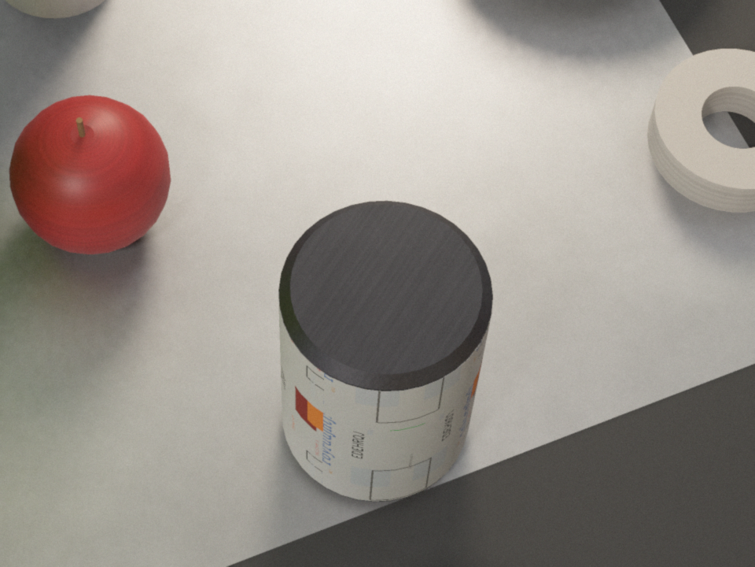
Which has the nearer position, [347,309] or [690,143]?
[347,309]

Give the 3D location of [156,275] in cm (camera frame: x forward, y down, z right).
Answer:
(72.1, -0.3, -9.2)

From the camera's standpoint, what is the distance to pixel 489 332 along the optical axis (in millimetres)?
714

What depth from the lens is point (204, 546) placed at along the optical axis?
66.6 cm

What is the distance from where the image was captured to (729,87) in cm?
75.4

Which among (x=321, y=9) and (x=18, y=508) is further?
(x=321, y=9)

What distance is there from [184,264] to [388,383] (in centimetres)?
17.0

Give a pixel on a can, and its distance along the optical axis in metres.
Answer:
(381, 347), 0.586 metres

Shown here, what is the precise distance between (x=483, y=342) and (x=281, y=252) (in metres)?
0.15

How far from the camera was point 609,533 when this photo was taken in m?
0.68

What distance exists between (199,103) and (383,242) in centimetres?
18.7

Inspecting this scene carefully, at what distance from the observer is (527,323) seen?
0.72 m

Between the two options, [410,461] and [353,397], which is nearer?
[353,397]

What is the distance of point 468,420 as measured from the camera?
66.1 cm

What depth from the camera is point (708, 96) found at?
751mm

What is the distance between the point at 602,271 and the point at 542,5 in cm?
13.9

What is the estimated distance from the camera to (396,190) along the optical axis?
745 millimetres

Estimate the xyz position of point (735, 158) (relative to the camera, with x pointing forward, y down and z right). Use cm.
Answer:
(73.6, -5.3, 15.1)
